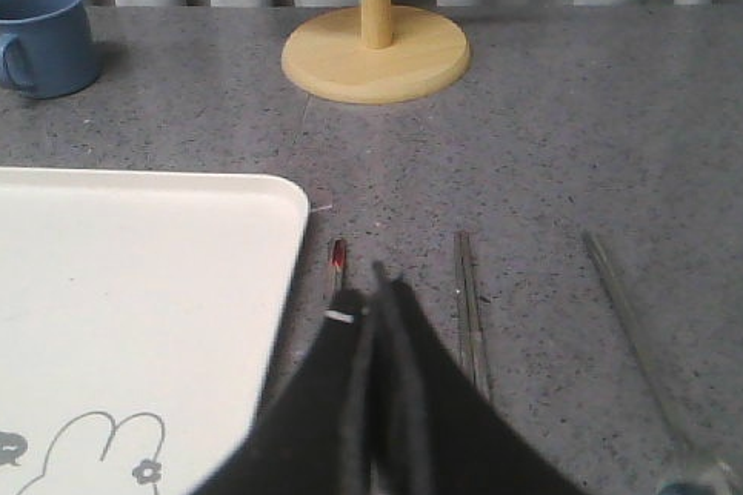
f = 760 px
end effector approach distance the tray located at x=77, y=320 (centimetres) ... 22.5
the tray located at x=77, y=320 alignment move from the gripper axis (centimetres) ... left: 14.6, down: 14.8
